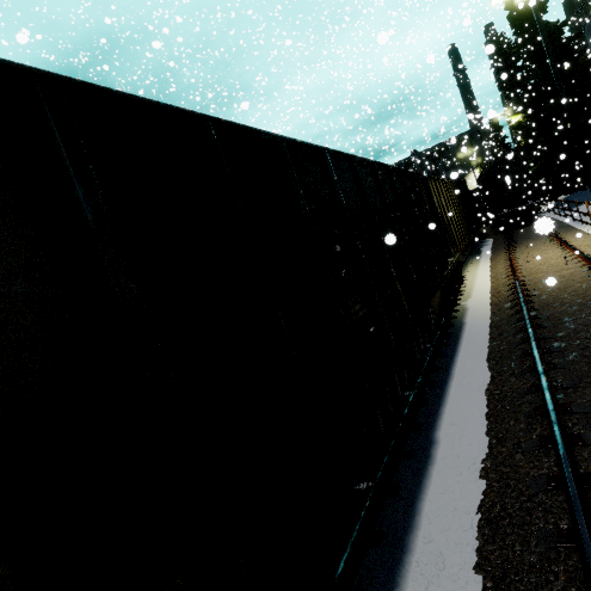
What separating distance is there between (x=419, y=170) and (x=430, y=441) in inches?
2922

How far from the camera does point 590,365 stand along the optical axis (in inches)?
221

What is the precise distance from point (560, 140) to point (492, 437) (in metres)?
30.2

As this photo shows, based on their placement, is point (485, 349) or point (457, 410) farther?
point (485, 349)

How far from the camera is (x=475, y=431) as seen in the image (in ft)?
17.5

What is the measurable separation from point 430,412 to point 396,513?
2.18m

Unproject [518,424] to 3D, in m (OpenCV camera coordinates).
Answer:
(3.04, 1.72, 5.01)

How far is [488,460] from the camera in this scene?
468 centimetres

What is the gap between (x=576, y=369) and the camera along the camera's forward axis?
5681 mm

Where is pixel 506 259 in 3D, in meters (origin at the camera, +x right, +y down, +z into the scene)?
(9.67, -1.64, 16.46)

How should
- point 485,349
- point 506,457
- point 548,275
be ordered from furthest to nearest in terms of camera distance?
1. point 548,275
2. point 485,349
3. point 506,457

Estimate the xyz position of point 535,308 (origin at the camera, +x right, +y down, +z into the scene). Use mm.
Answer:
(5905, 307, 8874)

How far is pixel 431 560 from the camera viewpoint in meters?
3.62

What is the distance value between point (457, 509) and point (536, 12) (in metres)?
16.3

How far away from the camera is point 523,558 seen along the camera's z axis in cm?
327

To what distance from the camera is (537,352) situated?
622 cm

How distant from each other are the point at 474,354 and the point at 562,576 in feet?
17.6

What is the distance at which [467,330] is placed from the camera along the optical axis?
9427 mm

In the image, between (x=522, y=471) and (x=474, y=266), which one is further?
(x=474, y=266)

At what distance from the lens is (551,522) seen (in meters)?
3.42

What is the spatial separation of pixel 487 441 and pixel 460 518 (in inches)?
55.1

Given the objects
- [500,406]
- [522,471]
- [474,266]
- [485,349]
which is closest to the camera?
[522,471]

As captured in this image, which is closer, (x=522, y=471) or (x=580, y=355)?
(x=522, y=471)
